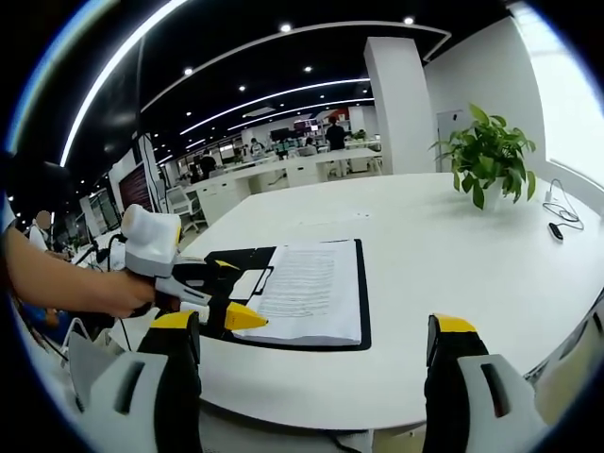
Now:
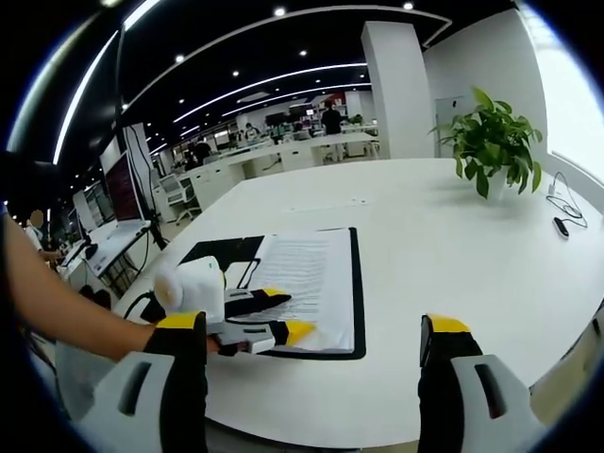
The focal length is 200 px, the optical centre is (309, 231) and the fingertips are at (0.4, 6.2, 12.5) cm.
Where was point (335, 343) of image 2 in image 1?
[343, 336]
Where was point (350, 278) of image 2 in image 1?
[356, 282]
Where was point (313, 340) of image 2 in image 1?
[324, 333]
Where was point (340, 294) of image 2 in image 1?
[347, 295]
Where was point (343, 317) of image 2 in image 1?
[351, 314]
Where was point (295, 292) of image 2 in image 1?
[307, 292]
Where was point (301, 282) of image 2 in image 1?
[312, 285]
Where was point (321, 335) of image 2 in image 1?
[331, 329]
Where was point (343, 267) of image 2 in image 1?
[350, 273]
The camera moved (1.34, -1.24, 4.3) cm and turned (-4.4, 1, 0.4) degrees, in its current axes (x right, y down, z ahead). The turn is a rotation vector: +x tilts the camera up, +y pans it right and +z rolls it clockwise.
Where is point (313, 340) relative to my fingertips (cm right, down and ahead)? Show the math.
Match in image 1: (324, 333)
Lens distortion: large, but it has little effect on this depth
Without the rotation = (324, 333) rotated by (4.4, -1, -0.4) degrees = (321, 314)
Disparity in y = 314 - 340 = -26 px
Pixels from centre = 314 - 231 = 83 px
Depth = (focal length · move down - pixels from centre · move ahead) / disparity = (200 · (-1.24) - 83 · 4.3) / (-26) = (-248 - 356.9) / (-26) = -604.9 / (-26) = 23.3 cm
Right of the camera ≈ 0.6 cm
Down from the camera ≈ 14.1 cm
From the fingertips = (right, down, depth) - fingertips = (0.6, 14.1, 23.3) - (0.4, 6.2, 12.5) = (0.2, 7.9, 10.8) cm
Between the fingers? no
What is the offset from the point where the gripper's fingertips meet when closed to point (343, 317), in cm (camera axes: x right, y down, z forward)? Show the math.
Match in image 1: (351, 314)
Lens distortion: small
Without the rotation = (351, 314) rotated by (4.4, -1, -0.4) degrees = (347, 296)
Disparity in y = 296 - 317 = -21 px
Pixels from centre = 296 - 231 = 65 px
Depth = (focal length · move down - pixels from centre · move ahead) / disparity = (200 · (-1.24) - 65 · 4.3) / (-21) = (-248 - 279.5) / (-21) = -527.5 / (-21) = 25.1 cm
Right of the camera ≈ 4.7 cm
Down from the camera ≈ 11.7 cm
From the fingertips = (right, down, depth) - fingertips = (4.7, 11.7, 25.1) - (0.4, 6.2, 12.5) = (4.3, 5.5, 12.6) cm
Between the fingers? no
